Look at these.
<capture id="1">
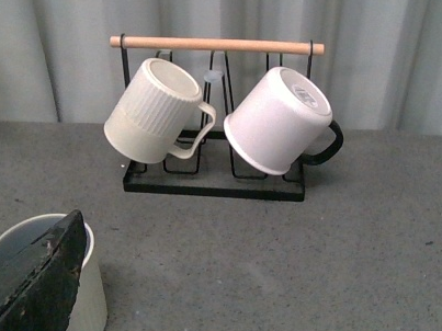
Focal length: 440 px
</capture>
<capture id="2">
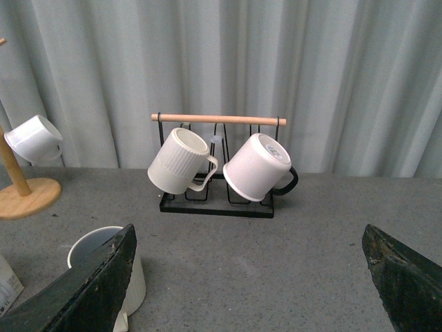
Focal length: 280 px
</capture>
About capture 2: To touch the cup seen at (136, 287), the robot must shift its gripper 12 cm to the left, 23 cm down and 15 cm forward.
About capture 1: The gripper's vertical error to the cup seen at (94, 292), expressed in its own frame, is 23 cm down.
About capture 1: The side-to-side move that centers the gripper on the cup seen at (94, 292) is 11 cm to the left.
